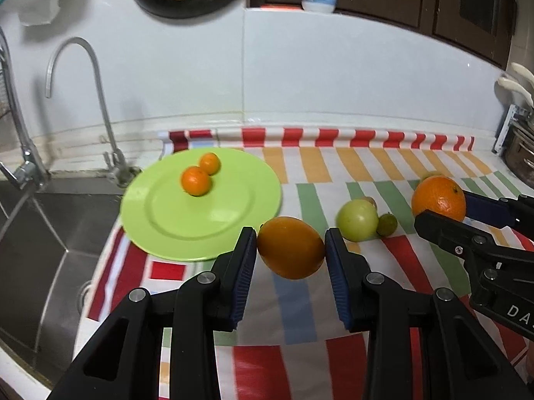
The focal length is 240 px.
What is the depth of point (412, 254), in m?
0.252
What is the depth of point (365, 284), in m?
0.072
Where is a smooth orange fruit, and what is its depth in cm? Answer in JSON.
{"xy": [289, 246], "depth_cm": 11.0}
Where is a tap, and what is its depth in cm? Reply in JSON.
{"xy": [122, 173], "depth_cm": 33.2}
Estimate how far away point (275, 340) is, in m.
0.169
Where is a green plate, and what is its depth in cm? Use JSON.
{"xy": [172, 224], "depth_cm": 26.2}
